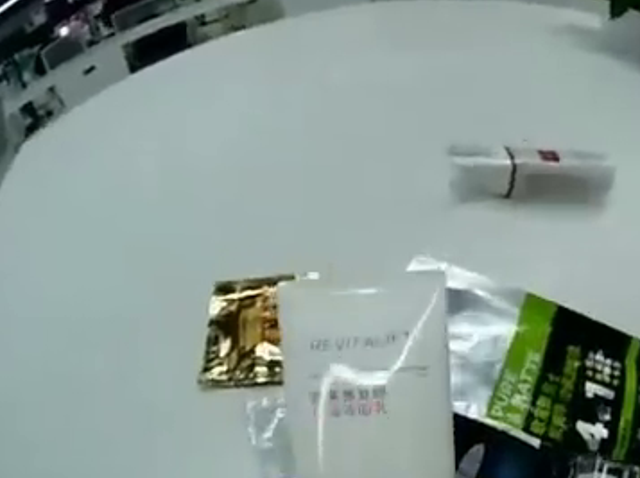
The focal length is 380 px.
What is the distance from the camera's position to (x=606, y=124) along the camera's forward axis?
0.319 metres

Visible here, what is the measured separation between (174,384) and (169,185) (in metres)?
0.192

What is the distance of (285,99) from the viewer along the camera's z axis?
40.4cm

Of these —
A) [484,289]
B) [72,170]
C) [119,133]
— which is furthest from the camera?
[119,133]

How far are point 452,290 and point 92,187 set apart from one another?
368mm

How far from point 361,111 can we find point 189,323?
0.826 feet

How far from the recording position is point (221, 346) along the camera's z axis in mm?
184

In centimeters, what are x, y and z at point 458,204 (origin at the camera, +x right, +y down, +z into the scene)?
(8.8, -2.4, 23.5)

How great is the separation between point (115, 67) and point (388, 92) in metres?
1.899

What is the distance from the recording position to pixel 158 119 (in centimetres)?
45.0

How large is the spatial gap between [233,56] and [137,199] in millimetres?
431

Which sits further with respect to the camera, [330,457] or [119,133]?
[119,133]

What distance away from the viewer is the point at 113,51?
161.4cm

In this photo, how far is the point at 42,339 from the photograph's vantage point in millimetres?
215

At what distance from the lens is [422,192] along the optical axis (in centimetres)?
24.9

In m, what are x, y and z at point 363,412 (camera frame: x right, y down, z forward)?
(0.010, 0.042, 0.085)

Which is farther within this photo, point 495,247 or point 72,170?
point 72,170

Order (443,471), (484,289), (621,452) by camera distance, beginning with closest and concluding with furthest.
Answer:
(443,471)
(621,452)
(484,289)

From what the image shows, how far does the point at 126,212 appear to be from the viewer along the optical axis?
0.980 feet

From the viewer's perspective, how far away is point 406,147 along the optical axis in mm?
293

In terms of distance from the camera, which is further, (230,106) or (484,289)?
(230,106)

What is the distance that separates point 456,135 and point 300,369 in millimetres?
271

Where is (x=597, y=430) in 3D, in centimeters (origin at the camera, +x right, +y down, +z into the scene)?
(12.0, 7.7, 11.6)
